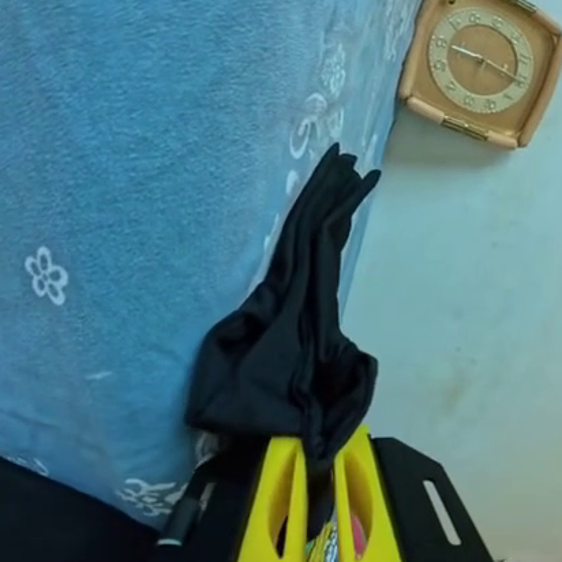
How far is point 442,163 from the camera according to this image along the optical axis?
1416 mm

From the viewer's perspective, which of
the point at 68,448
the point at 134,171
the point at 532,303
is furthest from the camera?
the point at 532,303

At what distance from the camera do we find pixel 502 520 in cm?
202.1

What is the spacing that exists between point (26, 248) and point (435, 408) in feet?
6.678

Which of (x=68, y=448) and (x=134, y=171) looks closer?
(x=134, y=171)

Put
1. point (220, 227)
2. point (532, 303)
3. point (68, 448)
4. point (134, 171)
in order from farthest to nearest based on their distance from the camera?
point (532, 303) → point (68, 448) → point (220, 227) → point (134, 171)

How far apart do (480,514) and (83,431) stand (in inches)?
106.32

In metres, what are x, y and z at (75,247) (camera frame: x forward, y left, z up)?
(0.175, 0.096, 0.022)

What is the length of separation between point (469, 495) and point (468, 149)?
2.016 metres

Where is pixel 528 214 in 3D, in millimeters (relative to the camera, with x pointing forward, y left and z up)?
(1374, -948, 338)

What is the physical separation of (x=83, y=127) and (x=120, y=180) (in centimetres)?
2.9

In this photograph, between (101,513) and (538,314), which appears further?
(538,314)

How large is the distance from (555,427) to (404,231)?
53.57 inches

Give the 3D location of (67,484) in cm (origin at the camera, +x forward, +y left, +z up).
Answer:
(34.1, 24.1, -19.6)

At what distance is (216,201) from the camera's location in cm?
20.7

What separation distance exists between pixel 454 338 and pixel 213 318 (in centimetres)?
167.7

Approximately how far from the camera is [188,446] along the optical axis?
26.9 centimetres

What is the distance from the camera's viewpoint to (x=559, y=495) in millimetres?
1784

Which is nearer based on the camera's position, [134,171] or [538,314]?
[134,171]

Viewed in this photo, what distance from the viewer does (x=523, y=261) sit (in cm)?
144.3

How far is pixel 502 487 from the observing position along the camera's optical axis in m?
1.915

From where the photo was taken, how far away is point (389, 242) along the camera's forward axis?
5.247ft

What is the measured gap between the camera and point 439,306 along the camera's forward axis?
1.636 metres
